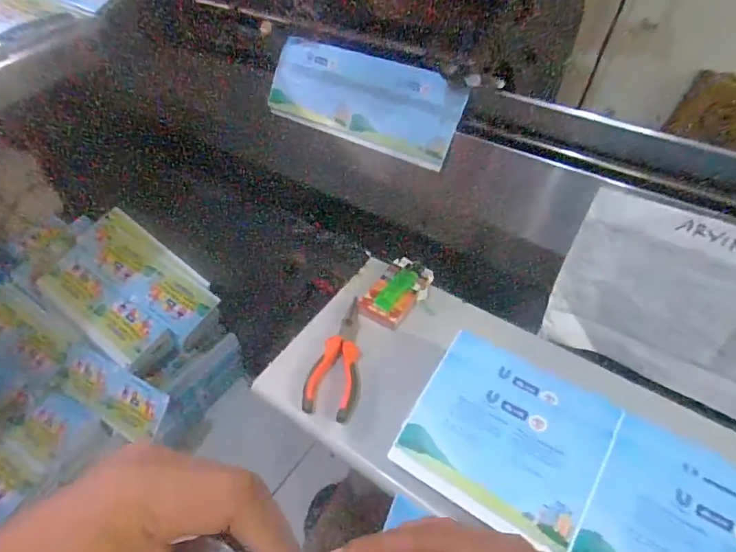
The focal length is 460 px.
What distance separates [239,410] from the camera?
108.5cm

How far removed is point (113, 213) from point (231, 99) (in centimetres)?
39.8

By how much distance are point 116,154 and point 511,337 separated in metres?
0.971

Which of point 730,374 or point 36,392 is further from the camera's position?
point 36,392

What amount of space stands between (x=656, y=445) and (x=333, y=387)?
0.289 metres

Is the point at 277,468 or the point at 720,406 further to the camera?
the point at 277,468

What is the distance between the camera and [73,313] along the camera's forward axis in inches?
37.11

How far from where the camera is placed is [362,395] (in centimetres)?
49.8

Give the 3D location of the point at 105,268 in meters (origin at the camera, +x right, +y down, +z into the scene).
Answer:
(-0.581, -0.016, 0.978)

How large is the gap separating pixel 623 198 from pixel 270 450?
912mm

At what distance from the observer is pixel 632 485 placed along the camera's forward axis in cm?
38.4

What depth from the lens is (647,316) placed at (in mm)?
580

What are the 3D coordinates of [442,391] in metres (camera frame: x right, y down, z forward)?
(0.069, 0.108, 0.440)

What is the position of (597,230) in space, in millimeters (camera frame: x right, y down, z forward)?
(268, -54, 566)

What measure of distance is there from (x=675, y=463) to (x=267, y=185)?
803 millimetres

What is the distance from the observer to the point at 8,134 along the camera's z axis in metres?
1.068

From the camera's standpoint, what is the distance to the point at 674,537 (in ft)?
1.197

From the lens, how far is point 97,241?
101.4cm

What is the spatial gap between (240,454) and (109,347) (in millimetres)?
396

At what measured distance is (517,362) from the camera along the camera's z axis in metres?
0.452

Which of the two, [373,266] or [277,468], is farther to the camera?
[277,468]

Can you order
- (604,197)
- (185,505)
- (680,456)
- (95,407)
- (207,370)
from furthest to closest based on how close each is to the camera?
(207,370) → (95,407) → (604,197) → (680,456) → (185,505)

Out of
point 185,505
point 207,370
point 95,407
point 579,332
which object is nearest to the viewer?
point 185,505
